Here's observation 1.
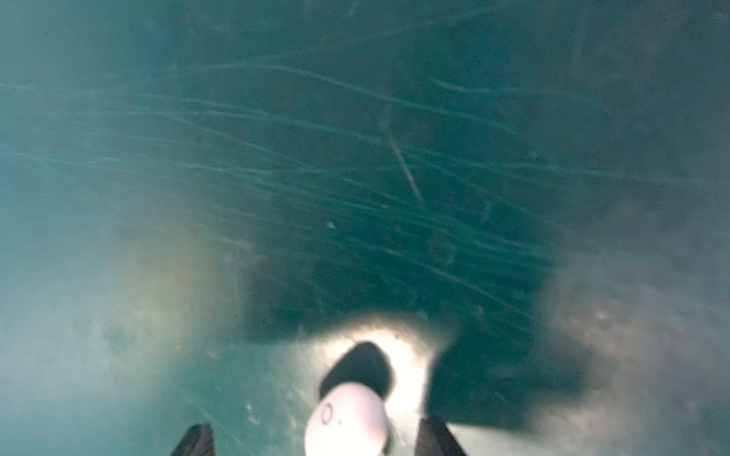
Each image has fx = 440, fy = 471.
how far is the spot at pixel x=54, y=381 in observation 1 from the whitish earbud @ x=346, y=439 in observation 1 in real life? about 102mm
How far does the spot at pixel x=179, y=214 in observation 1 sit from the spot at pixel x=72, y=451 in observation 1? about 100mm
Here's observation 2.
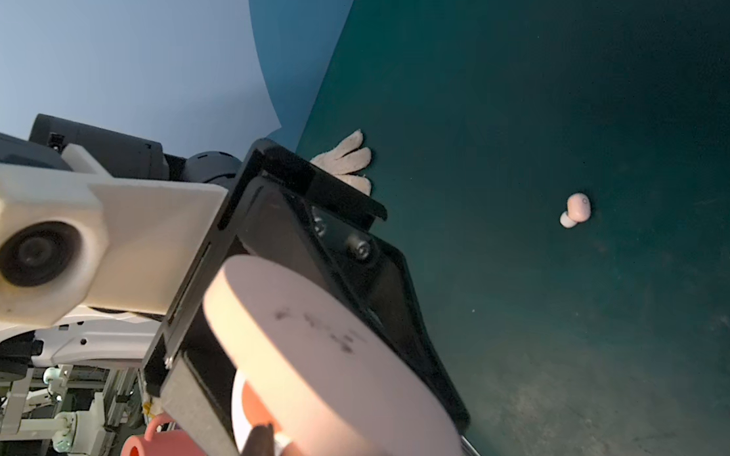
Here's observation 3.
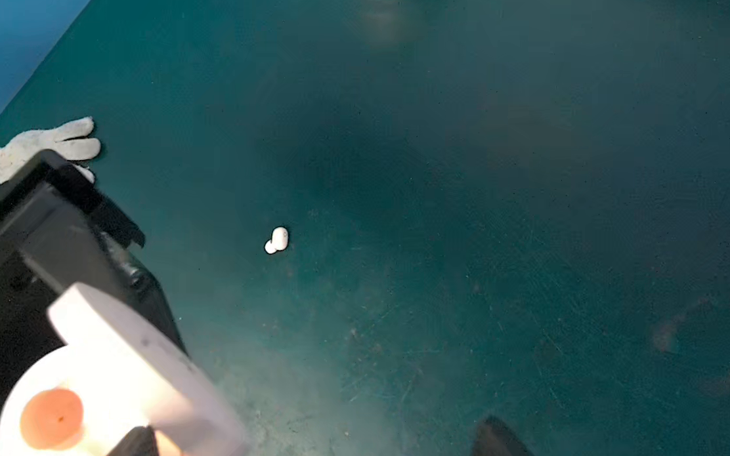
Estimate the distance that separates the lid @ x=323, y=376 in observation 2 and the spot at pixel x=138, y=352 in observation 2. about 444mm
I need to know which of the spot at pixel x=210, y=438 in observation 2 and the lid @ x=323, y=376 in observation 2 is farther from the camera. the spot at pixel x=210, y=438 in observation 2
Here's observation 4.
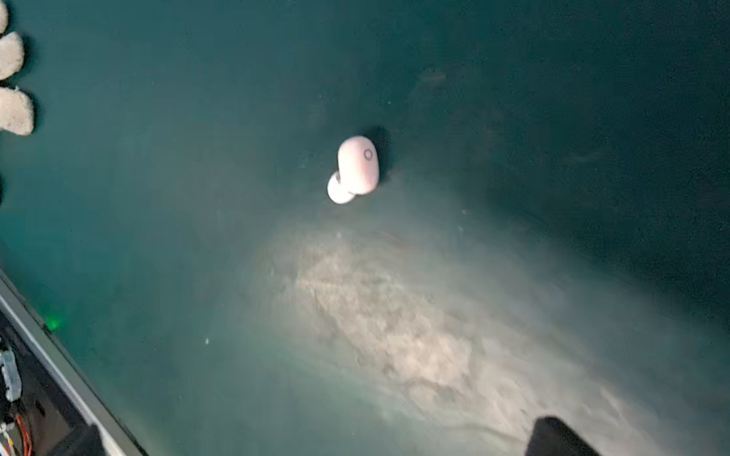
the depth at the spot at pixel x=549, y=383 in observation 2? about 391mm
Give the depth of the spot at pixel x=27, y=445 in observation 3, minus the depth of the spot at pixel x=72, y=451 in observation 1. -38mm
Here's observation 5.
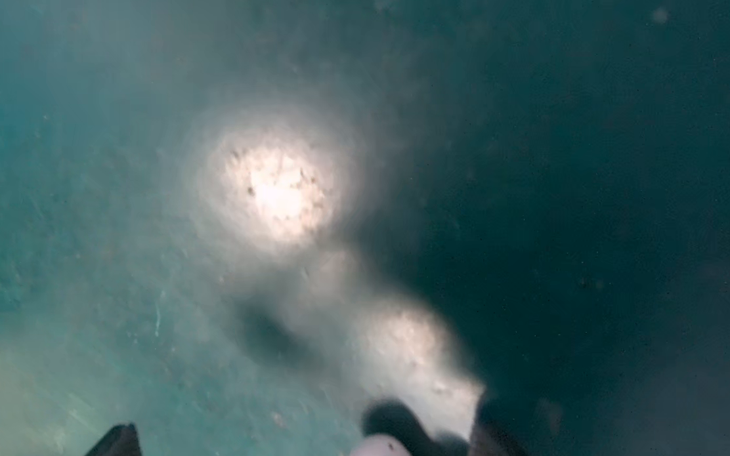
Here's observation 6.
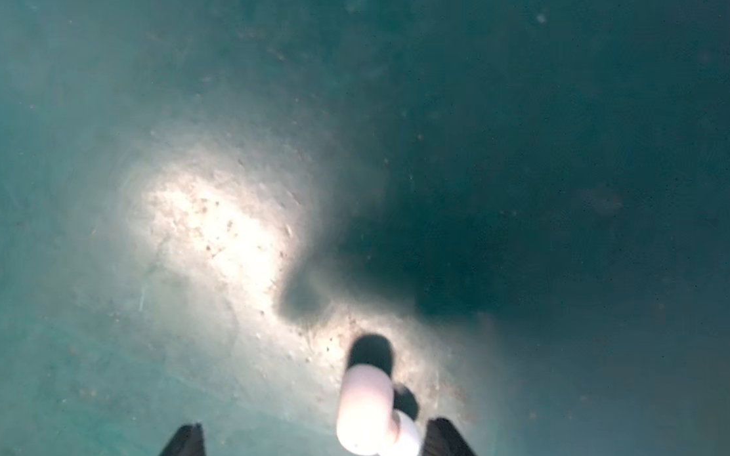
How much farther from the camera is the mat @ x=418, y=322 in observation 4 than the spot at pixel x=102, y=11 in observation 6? 80mm
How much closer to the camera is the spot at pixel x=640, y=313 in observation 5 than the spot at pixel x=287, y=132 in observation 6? 25mm
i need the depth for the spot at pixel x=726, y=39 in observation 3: about 434mm
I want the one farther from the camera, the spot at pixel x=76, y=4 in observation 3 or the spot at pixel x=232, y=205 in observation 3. the spot at pixel x=76, y=4 in observation 3
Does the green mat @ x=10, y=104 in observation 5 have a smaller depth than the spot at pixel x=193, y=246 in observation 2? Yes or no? yes
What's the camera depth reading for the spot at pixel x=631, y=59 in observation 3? about 442mm
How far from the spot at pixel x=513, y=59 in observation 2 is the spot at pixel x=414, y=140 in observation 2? about 137mm
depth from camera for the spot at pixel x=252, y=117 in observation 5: about 93mm
